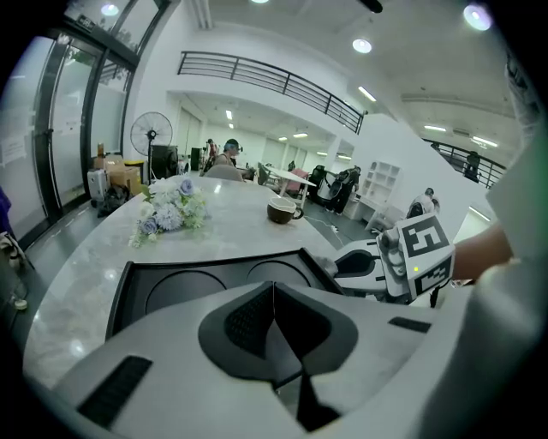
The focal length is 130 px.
**Question:** Of pixel (294, 224) and pixel (355, 214), which has the smaller depth? Return JSON.
**Answer:** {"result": "pixel (294, 224)"}

**Question:** Which is closer: pixel (360, 160), pixel (281, 103)? Return JSON.
**Answer:** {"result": "pixel (281, 103)"}

**Question:** How far is pixel (348, 121) from where the picture was taken? Use m. Return JSON.
**Answer:** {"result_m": 3.26}

**Question:** distance from camera to pixel (364, 157)? Use m. Return JSON.
**Answer:** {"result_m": 3.15}

**Question:** Checking: how far is pixel (360, 160) from pixel (355, 214)? Use m. Return JSON.
**Answer:** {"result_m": 1.68}

**Question:** Tell me the distance from the viewpoint to pixel (336, 116). Use m. Return JSON.
**Answer:** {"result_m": 3.15}

